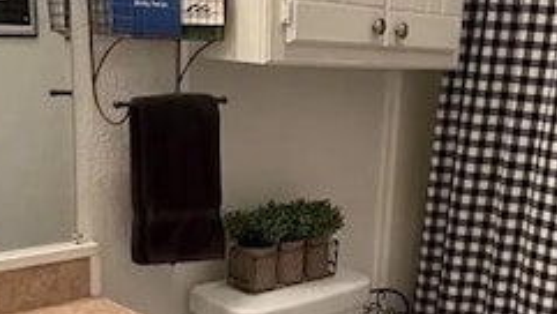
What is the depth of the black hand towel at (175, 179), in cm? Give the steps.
Endpoints: (172, 93), (178, 265)
Real size ≈ 31.1 cm
Size in pixels = √((178 − 172)² + (265 − 93)²) = 172 px
Focal length ≈ 800 px
Depth = focal length × real size ÷ size in pixels = 800 × 31.1 ÷ 172 = 144.7 cm
